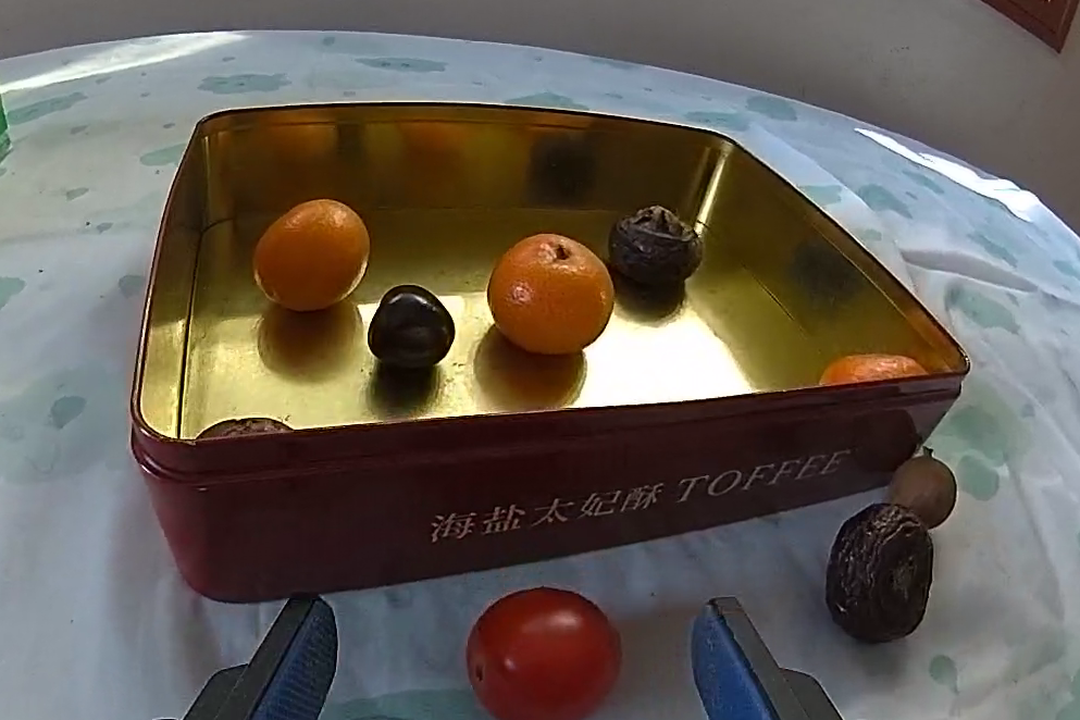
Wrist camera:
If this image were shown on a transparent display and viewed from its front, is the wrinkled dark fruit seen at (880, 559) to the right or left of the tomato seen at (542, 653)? Right
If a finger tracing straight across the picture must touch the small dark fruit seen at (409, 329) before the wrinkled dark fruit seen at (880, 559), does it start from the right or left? Left
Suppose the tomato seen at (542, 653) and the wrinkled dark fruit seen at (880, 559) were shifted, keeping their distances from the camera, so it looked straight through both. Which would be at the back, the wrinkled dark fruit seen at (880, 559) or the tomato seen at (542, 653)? The wrinkled dark fruit
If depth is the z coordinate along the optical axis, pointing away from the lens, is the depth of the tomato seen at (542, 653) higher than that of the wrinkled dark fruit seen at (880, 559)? No
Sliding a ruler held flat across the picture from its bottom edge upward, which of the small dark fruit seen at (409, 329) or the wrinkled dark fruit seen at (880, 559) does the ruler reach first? The wrinkled dark fruit
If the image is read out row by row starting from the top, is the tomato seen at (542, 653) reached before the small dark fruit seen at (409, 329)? No
